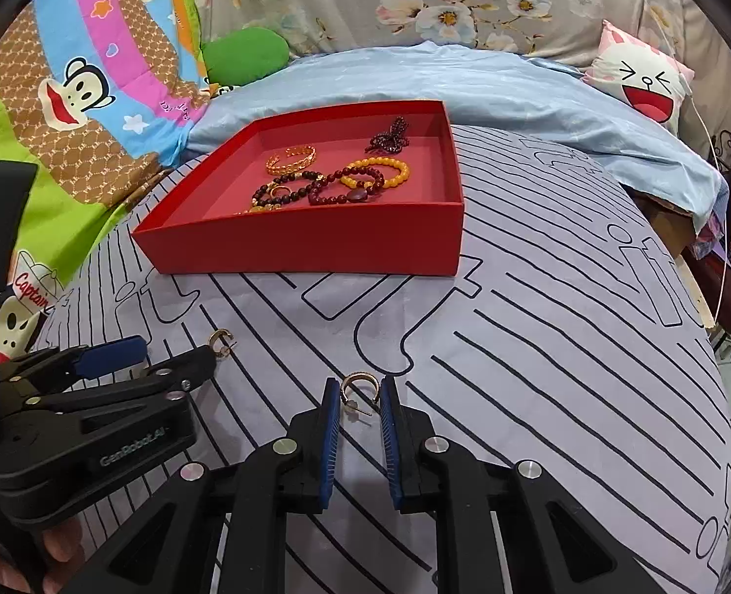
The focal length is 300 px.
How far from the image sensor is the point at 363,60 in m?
0.753

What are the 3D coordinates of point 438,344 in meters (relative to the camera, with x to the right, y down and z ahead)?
(0.037, 0.024, 0.150)

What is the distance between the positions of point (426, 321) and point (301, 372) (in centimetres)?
7.1

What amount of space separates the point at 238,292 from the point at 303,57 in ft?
4.026

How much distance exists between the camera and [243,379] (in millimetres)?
152

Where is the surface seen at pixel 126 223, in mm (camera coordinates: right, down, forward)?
(-339, -110, 326)

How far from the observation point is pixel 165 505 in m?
0.046

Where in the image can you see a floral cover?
(458, 12)

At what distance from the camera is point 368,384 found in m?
0.141

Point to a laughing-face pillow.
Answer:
[640,81]

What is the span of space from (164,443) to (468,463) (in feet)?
0.319

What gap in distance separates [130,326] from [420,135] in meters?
0.361

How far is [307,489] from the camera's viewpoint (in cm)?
6.2

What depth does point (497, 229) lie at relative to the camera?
0.201 metres

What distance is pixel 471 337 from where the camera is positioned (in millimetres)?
150

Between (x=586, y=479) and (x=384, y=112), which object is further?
(x=384, y=112)

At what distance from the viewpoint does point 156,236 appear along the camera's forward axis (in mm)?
183

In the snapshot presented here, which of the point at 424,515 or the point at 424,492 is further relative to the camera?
the point at 424,515

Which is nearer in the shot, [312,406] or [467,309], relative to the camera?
[312,406]
